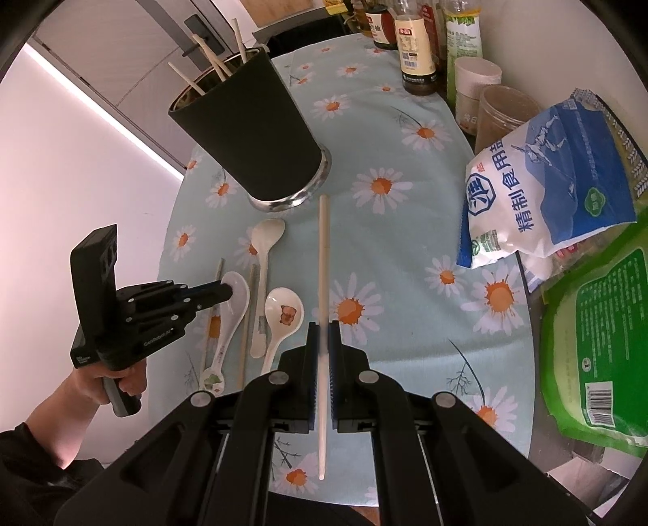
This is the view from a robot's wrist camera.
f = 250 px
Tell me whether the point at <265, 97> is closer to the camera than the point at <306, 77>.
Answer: Yep
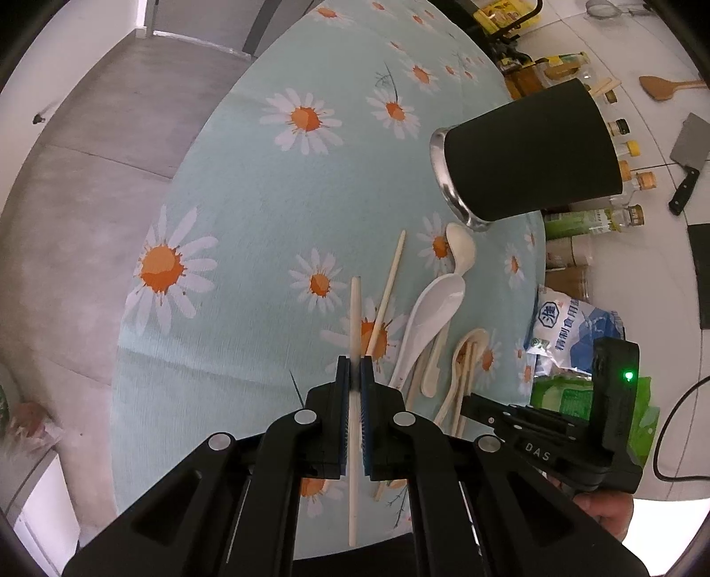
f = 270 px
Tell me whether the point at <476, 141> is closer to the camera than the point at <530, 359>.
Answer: Yep
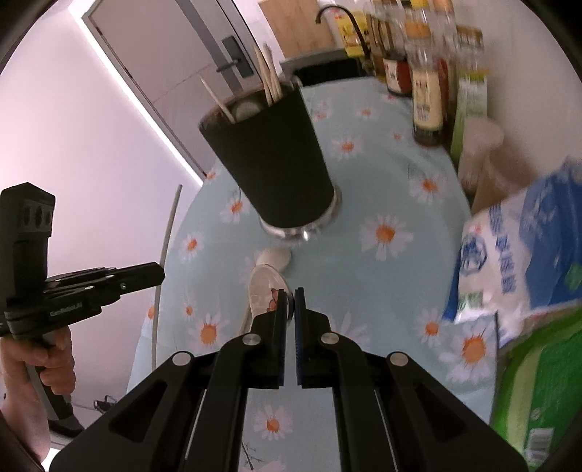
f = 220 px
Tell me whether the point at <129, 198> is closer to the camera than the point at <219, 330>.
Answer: Nope
